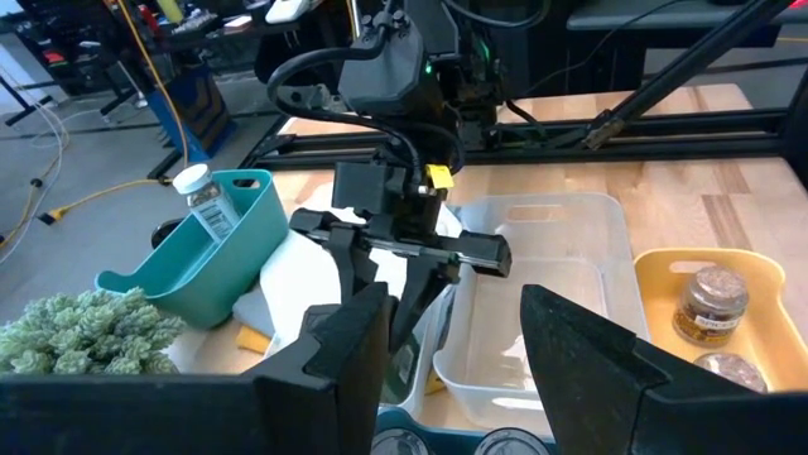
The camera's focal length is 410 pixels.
To stack the black-lidded cylindrical jar labelled SPICES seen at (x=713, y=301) on top of the spice bottle seen at (x=211, y=207), which way across the picture must the black-lidded cylindrical jar labelled SPICES be moved, left or right?
left
If an editor dragged the two together until they overlapped, respecting occlusion by depth, which of the black-lidded cylindrical jar labelled SPICES or the spice bottle seen at (x=211, y=207) would stay fully visible?
the black-lidded cylindrical jar labelled SPICES
If the camera were pointing due north, would the spice bottle seen at (x=211, y=207) be west or east of the black-lidded cylindrical jar labelled SPICES?
west
Suppose a depth-based mist overlay is applied to the picture. Which of the spice bottle seen at (x=211, y=207) or the black-lidded cylindrical jar labelled SPICES would be hidden less by the mist?
the black-lidded cylindrical jar labelled SPICES
